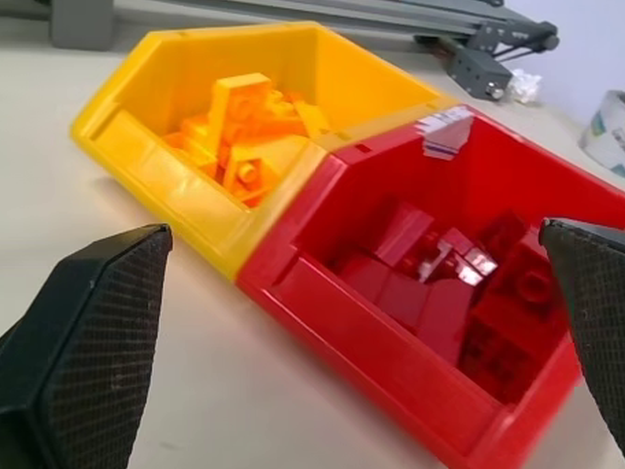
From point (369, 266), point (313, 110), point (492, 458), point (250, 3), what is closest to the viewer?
point (492, 458)

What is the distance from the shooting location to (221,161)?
0.28 m

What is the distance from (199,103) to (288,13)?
241mm

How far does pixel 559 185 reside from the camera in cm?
27.9

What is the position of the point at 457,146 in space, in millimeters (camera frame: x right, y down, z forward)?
(80, -49, 298)

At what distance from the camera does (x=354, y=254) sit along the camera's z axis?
253 mm

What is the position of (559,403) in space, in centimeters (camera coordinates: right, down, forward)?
(8.2, 5.6, 18.3)

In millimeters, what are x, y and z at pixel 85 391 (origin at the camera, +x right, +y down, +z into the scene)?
(-28, 19, 66)

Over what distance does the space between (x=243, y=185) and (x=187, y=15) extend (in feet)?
0.95

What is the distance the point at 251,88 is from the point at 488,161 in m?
0.14

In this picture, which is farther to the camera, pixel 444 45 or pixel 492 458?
pixel 444 45

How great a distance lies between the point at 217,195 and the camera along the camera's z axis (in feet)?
0.75

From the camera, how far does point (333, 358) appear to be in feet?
0.66

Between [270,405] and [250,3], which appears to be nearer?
[270,405]

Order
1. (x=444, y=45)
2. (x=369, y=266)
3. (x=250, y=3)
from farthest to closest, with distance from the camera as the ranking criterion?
(x=444, y=45), (x=250, y=3), (x=369, y=266)

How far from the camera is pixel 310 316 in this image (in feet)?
0.68

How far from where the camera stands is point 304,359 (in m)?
0.21

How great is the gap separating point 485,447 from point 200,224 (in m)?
0.14

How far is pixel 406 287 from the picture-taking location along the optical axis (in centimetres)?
24.7

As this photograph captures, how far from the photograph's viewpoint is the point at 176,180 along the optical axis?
23.5 cm

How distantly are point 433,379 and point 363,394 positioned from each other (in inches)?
1.04

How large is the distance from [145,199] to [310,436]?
120mm

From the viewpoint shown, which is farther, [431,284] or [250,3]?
[250,3]
